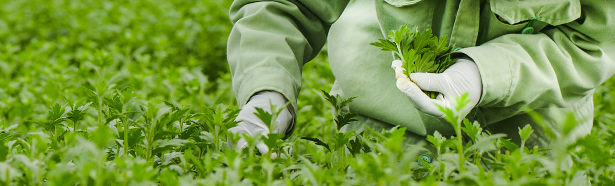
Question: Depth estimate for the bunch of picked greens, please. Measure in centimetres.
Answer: 133

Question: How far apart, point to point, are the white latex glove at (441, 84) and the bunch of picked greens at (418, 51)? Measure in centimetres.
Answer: 7

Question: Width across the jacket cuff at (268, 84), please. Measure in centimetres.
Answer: 12

